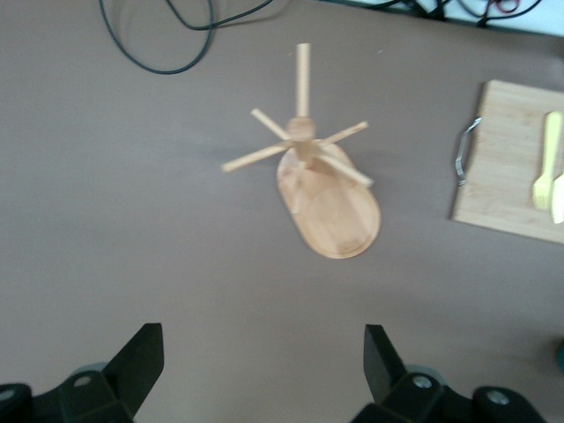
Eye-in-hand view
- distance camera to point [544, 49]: 56.5 centimeters
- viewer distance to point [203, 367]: 63.7 centimeters
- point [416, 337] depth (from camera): 60.3 centimeters
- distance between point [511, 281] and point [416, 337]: 18.9 centimeters
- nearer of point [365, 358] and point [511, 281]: Point [365, 358]
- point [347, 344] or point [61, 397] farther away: Point [347, 344]
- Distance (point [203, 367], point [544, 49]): 81.3 centimeters
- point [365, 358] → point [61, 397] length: 11.5 centimeters
